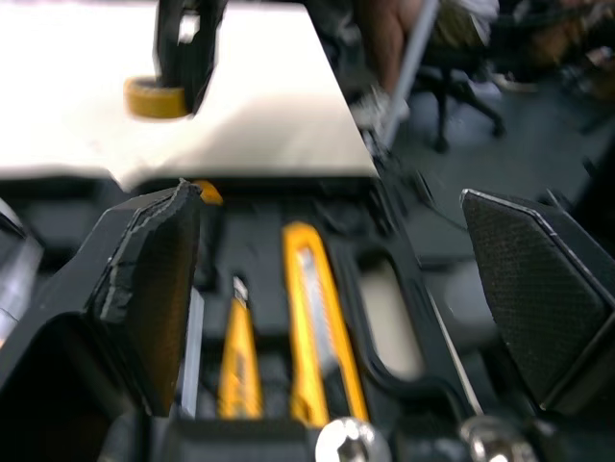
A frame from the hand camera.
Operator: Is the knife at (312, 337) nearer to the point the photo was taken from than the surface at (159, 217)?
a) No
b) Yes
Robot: a
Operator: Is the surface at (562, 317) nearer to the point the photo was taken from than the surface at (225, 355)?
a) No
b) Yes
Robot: b
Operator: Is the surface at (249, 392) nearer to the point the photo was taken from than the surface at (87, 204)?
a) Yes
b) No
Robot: a
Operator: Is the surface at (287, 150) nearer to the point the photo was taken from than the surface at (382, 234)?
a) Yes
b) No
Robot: b
